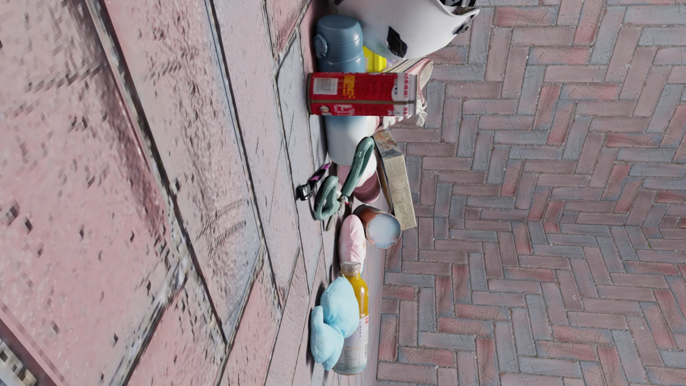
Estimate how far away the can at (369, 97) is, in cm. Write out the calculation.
Edge pixels: (307, 92), (417, 95)
Actual size across the line of sight ≈ 13.6 cm
Apparent size = √((417 - 307)² + (95 - 92)²) = 110 px
Focal length ≈ 490 px
Depth = focal length · actual size / apparent size = 490 · 13.6 / 110 = 60.6 cm
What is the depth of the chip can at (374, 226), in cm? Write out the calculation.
Edge pixels: (362, 204), (387, 248)
Actual size across the line of sight ≈ 10.6 cm
Apparent size = √((387 - 362)² + (248 - 204)²) = 51 px
Depth = focal length · actual size / apparent size = 490 · 10.6 / 51 = 101.8 cm
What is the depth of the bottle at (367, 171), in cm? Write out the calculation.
Edge pixels: (338, 180), (376, 163)
Actual size across the line of sight ≈ 7.5 cm
Apparent size = √((376 - 338)² + (180 - 163)²) = 42 px
Depth = focal length · actual size / apparent size = 490 · 7.5 / 42 = 87.5 cm
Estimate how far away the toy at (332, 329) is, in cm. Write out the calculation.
Edge pixels: (352, 287), (313, 357)
Actual size across the line of sight ≈ 12.1 cm
Apparent size = √((352 - 313)² + (357 - 287)²) = 80 px
Depth = focal length · actual size / apparent size = 490 · 12.1 / 80 = 74.1 cm
